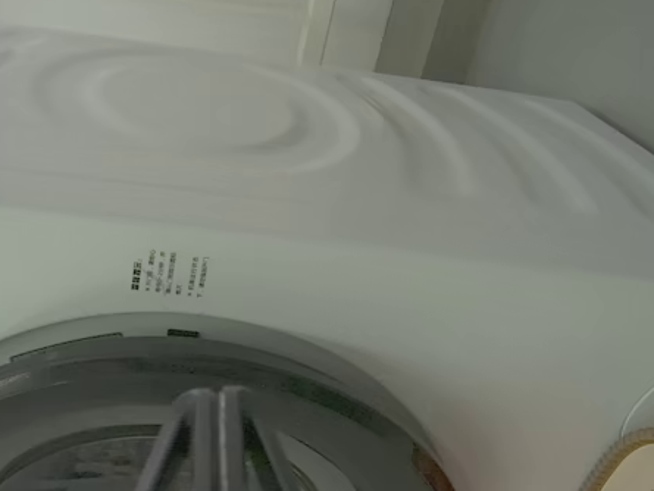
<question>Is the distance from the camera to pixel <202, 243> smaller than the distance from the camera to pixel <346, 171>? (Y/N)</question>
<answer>Y</answer>
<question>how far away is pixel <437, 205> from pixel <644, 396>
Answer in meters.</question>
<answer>I'd say 0.173 m.</answer>
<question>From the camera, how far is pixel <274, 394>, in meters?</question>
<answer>Maybe 0.402 m.</answer>
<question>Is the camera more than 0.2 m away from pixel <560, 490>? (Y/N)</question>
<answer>Y</answer>
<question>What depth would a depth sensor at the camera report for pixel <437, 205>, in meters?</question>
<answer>Somewhere near 0.468 m.</answer>
